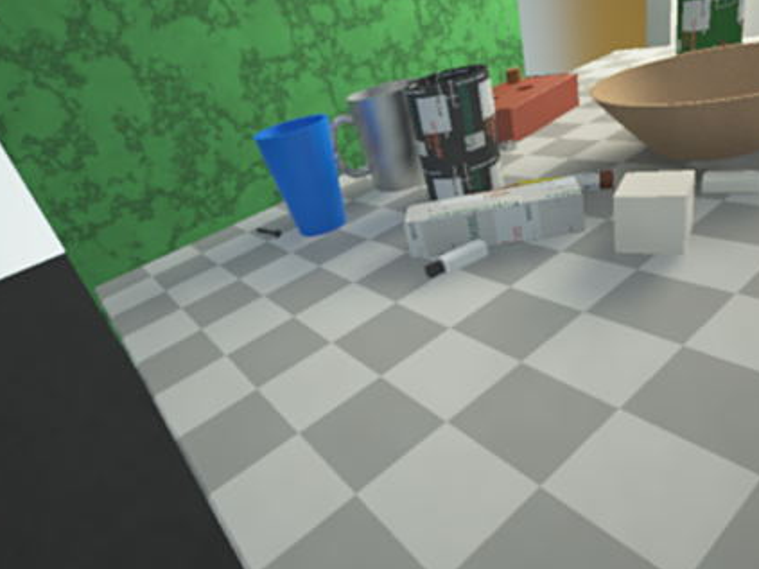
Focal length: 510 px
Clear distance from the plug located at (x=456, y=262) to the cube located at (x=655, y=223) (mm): 82
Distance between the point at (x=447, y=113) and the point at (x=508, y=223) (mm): 118
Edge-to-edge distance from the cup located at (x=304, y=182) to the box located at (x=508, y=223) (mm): 94
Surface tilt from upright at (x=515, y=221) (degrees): 0
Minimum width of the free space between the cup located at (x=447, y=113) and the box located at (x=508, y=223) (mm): 56
